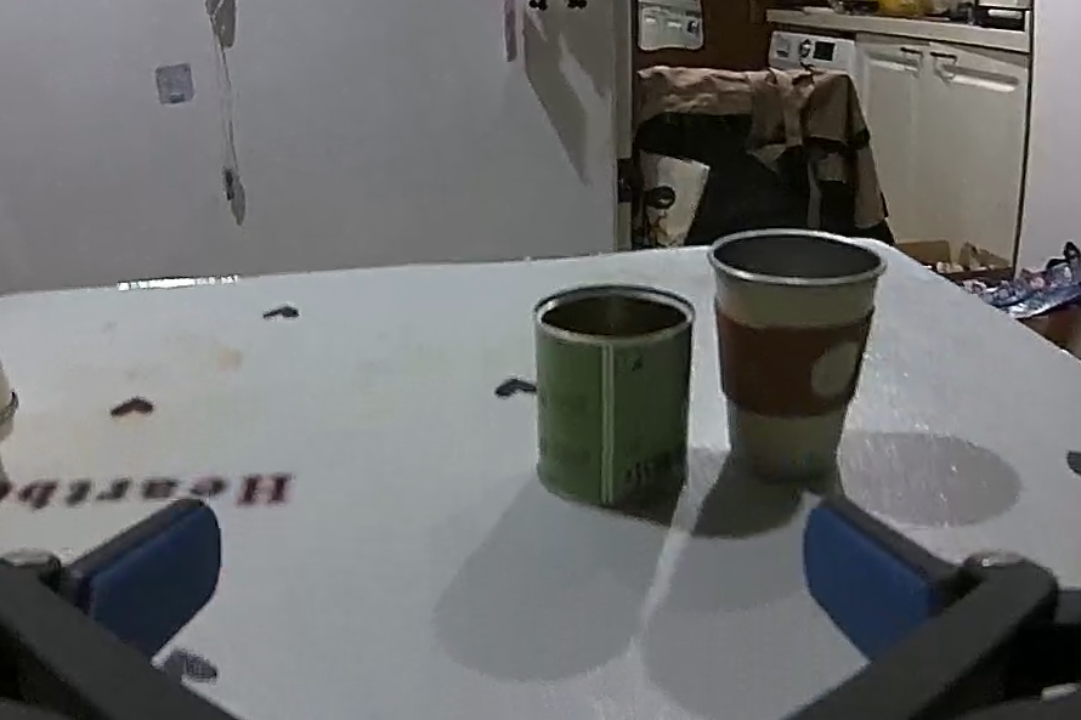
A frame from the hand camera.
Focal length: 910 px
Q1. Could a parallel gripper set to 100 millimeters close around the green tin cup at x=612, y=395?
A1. yes

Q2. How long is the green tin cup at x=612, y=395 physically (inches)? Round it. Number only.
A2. 4

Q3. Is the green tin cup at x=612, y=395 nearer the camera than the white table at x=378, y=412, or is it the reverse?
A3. green tin cup

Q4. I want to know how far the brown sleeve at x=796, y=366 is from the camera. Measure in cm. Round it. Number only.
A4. 38

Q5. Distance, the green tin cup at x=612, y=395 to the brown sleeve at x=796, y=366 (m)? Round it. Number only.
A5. 0.08

